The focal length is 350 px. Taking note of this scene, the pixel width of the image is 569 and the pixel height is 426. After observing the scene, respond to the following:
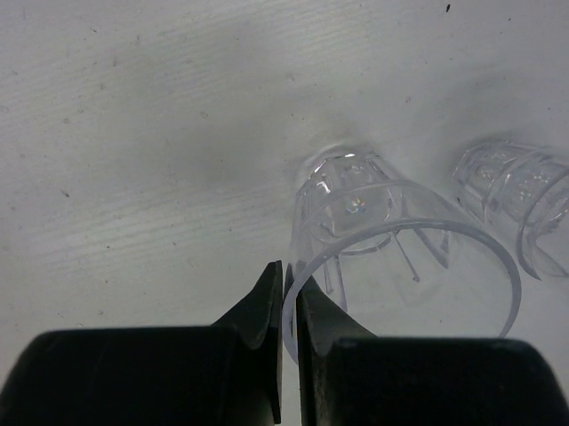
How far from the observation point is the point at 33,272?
20.6cm

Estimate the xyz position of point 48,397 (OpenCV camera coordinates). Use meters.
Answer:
(-0.021, 0.016, 0.030)

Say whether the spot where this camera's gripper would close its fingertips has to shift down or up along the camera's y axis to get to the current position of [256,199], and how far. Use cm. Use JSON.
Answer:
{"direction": "up", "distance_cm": 2.9}

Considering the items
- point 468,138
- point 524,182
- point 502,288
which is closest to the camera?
point 524,182

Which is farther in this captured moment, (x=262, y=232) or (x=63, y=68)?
(x=262, y=232)

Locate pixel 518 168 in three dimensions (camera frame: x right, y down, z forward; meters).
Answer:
(0.111, -0.025, 0.169)

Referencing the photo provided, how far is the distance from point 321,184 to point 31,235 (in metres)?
0.17

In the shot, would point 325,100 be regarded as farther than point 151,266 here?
No

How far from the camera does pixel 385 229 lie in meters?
0.20

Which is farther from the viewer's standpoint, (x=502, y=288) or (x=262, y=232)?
(x=502, y=288)

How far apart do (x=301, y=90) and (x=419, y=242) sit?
121 millimetres

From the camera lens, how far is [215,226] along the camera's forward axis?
209 mm

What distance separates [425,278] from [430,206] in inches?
2.28

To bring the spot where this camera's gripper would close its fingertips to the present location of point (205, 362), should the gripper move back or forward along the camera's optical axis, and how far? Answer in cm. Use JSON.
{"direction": "back", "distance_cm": 11.6}

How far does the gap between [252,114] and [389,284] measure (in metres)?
0.14

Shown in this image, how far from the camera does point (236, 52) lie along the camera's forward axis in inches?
6.70

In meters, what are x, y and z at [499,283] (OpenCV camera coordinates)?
(0.154, 0.048, 0.257)

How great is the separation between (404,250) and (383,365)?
8.11 inches

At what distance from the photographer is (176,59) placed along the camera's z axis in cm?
16.8

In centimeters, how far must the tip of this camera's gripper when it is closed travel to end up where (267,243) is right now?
7.0

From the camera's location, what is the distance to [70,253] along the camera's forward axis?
0.20 m

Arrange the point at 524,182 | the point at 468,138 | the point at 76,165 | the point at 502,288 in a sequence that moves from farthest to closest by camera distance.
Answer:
the point at 502,288 → the point at 468,138 → the point at 76,165 → the point at 524,182

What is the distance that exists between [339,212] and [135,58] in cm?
13.0

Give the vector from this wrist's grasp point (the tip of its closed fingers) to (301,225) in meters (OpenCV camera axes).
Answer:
(0.007, -0.013, 0.060)

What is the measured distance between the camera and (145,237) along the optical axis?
0.21 m

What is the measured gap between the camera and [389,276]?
23.8 centimetres

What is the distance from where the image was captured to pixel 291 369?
27.1cm
